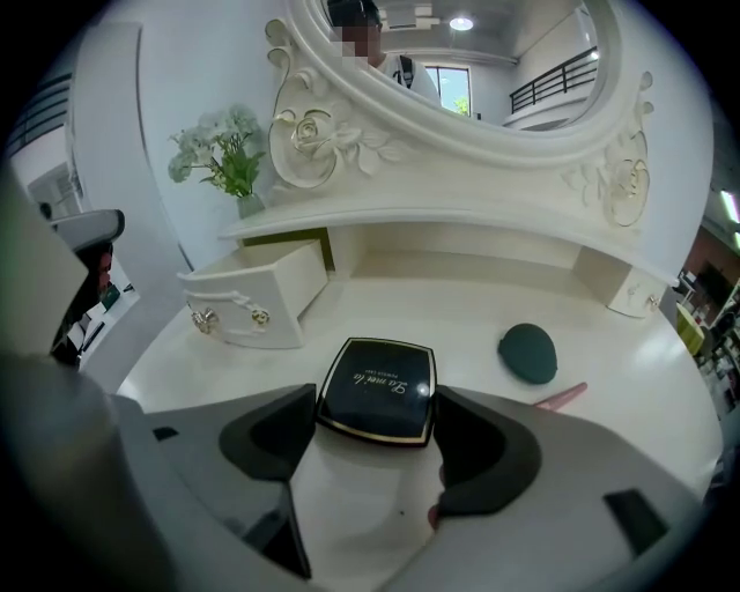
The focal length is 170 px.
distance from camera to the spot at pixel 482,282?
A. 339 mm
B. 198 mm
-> B
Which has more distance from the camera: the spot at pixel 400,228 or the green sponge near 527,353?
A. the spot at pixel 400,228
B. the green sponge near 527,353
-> A
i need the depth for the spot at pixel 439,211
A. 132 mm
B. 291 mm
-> A
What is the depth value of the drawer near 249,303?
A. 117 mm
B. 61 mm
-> A
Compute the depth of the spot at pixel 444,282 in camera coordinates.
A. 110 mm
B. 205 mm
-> B
